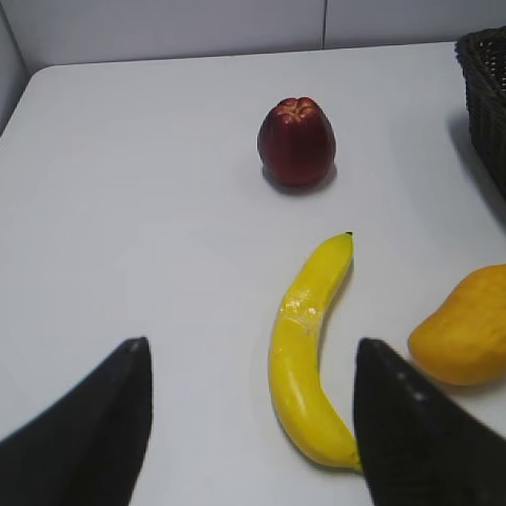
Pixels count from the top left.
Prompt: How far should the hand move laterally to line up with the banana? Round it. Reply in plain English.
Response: 4 centimetres to the right to line up with the banana.

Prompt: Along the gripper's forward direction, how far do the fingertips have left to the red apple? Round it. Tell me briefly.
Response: 35 centimetres ahead.

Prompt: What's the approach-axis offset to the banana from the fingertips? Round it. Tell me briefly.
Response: Around 20 centimetres to go.

